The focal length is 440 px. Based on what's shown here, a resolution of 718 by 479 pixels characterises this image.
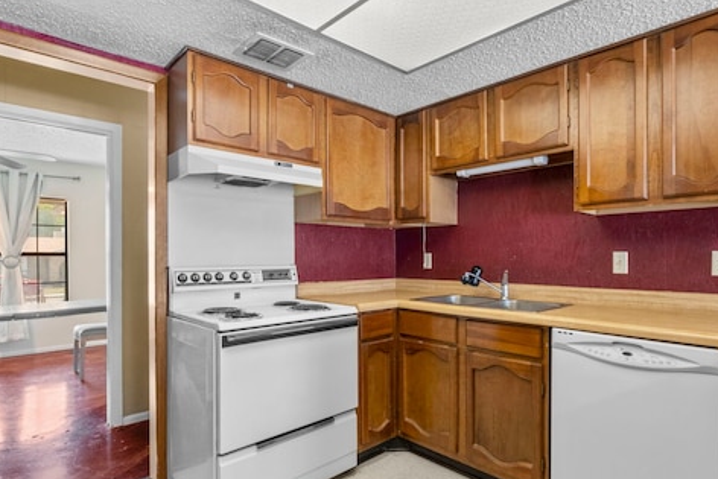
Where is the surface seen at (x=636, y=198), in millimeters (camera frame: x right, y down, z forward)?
(1284, -188, 1992)

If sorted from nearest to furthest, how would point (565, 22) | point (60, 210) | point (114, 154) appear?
1. point (565, 22)
2. point (114, 154)
3. point (60, 210)

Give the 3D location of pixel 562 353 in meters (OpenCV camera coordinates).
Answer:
(0.89, 0.50, 1.88)

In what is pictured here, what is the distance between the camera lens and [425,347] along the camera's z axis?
8.15 ft

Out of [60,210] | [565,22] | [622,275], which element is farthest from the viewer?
[60,210]

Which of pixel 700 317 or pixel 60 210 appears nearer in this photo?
pixel 700 317

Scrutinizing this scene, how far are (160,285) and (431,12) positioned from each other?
1842 mm

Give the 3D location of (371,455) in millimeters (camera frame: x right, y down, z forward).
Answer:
(81, 1266, 2554)

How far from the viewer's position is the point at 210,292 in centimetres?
251

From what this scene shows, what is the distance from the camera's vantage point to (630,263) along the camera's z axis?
2.28 meters

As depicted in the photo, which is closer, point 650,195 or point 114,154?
point 650,195

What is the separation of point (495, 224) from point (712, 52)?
1.41m

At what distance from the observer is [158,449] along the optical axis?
2334 millimetres

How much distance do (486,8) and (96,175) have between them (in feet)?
19.2

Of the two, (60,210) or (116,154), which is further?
(60,210)

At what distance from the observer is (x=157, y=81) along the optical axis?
243 centimetres

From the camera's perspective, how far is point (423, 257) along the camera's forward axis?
3.33 meters

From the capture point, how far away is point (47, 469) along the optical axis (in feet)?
8.24

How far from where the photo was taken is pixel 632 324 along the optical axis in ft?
5.57

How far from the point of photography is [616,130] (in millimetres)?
2074

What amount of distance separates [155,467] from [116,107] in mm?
2374

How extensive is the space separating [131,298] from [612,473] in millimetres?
3117

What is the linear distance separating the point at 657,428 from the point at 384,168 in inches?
85.2
